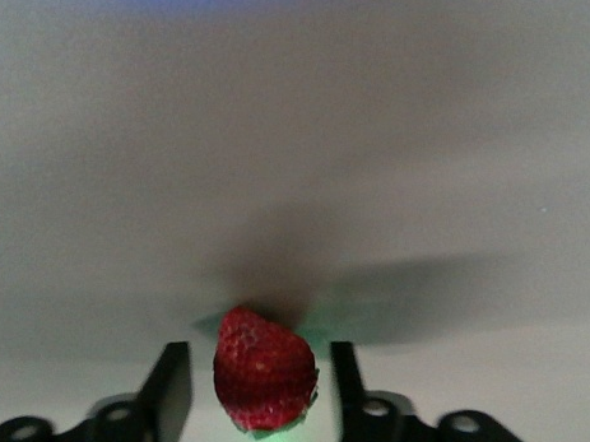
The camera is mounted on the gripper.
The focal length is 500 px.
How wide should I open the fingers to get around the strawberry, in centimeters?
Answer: 3.0
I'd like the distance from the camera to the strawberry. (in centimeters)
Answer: 13.2
